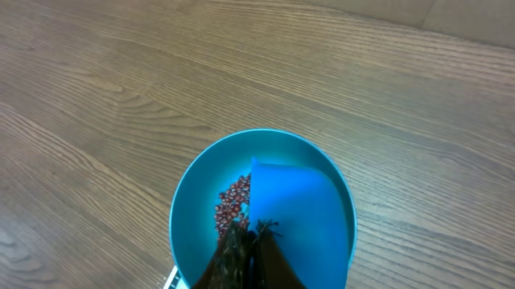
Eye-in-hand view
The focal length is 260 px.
(1) What forward advance puts the fingertips level with the blue bowl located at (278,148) in centimetres? Leave out the unit.
Solution: 17.7
(2) Would the gripper have to move left or right to meet the blue bowl?
Solution: right
